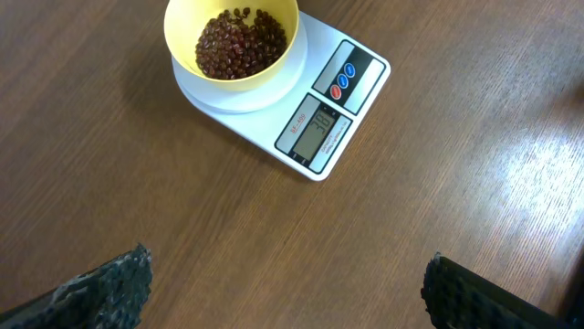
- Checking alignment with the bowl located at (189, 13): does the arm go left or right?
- left
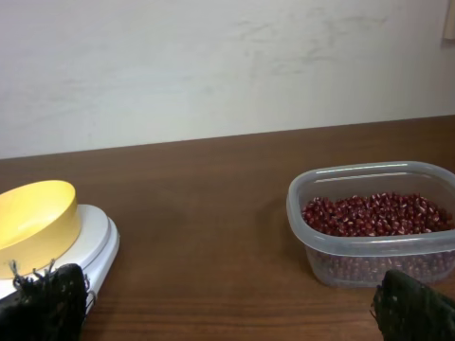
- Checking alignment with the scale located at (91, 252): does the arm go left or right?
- left
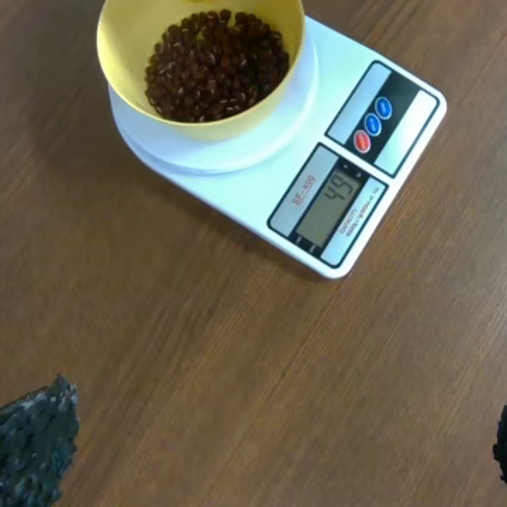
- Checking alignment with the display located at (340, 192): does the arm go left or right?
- right
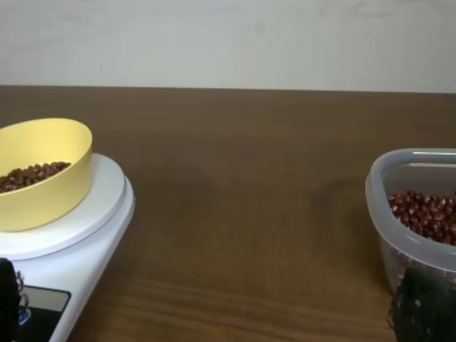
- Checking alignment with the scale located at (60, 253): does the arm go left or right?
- left
